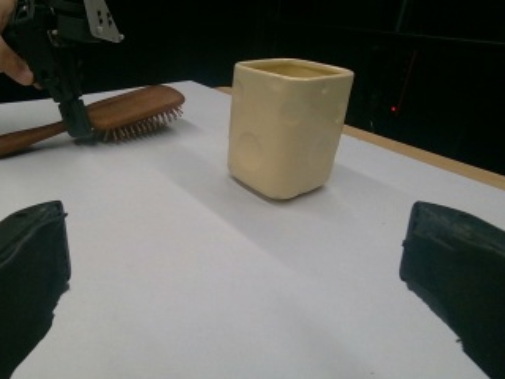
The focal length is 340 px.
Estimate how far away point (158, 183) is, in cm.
33.5
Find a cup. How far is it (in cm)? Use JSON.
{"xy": [284, 125], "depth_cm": 26.9}
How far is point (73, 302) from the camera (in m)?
0.205
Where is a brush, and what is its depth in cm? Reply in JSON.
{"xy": [131, 108], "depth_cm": 42.1}
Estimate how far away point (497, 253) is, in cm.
6.5
